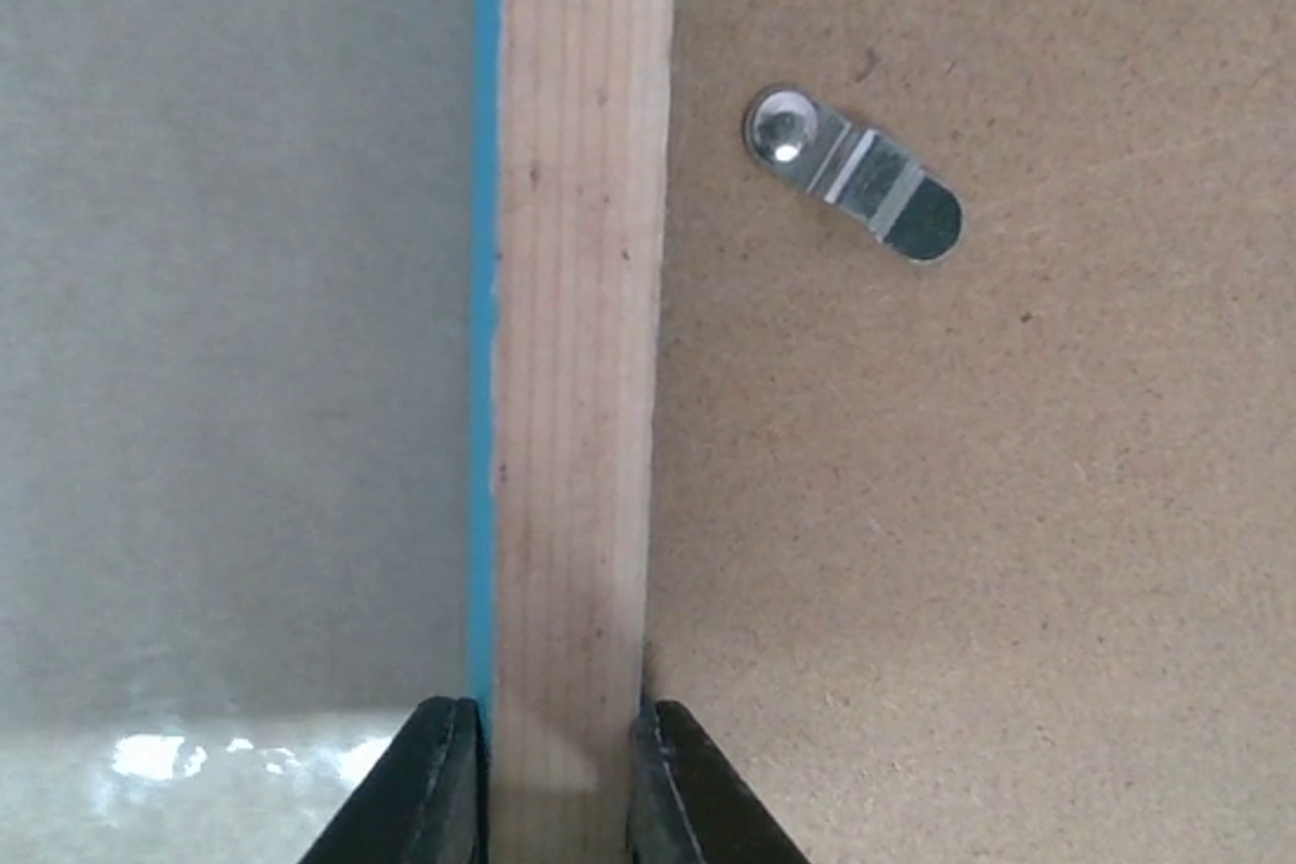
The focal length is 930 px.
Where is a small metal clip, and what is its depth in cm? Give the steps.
Position in the image: (848, 164)
Edges: (752, 103), (958, 237)
Size in pixels = sqrt((958 - 752)**2 + (237 - 103)**2) = 246 px
True size ~ 2.6 cm
Depth = focal length * true size / size in pixels = 930 * 2.6 / 246 = 9.8 cm
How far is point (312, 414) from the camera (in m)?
0.10
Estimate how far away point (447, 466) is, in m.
0.10
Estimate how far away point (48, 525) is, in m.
0.10
